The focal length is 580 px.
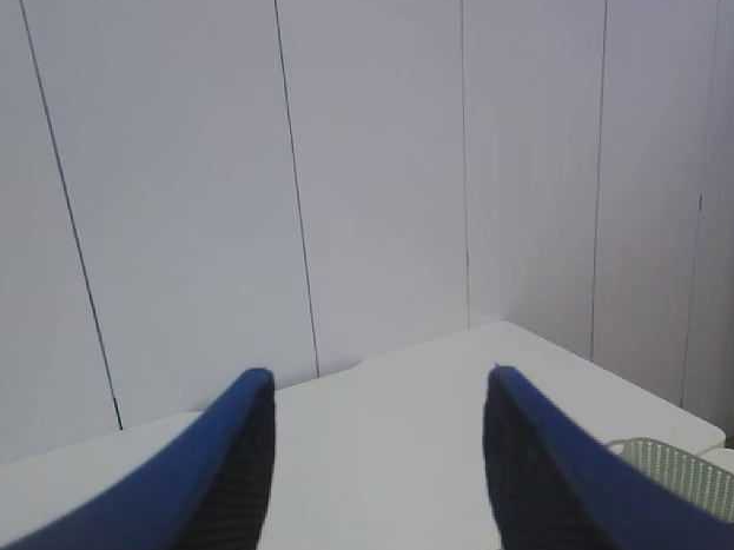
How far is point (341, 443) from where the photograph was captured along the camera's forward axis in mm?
1039

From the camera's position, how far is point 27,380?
41.43 inches

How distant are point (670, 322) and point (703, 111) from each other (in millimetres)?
607

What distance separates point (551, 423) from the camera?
94 mm

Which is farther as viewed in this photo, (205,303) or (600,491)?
(205,303)

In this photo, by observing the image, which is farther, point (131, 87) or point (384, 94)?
point (384, 94)

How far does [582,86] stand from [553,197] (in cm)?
26.8

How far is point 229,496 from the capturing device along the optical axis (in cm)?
8.9

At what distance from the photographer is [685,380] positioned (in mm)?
1842

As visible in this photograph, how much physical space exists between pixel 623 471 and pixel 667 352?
1.91 metres

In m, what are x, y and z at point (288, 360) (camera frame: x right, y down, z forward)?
(-0.170, 0.185, 1.257)

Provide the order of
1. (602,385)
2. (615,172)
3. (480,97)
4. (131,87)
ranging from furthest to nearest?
(615,172) > (480,97) > (602,385) > (131,87)

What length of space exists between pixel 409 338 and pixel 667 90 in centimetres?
92.2

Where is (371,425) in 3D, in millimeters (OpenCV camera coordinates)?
(9, 278, 1082)

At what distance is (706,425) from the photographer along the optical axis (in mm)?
1002

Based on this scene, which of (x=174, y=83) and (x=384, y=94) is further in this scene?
(x=384, y=94)

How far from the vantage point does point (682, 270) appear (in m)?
1.69

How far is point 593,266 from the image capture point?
1545 mm

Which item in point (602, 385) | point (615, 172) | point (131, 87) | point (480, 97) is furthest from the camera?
point (615, 172)

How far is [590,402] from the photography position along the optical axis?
3.593 feet

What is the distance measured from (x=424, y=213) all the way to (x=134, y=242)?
1.985 ft

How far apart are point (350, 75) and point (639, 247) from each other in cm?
95.6

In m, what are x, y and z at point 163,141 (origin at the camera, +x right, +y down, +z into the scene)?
(-0.364, -0.238, 1.034)
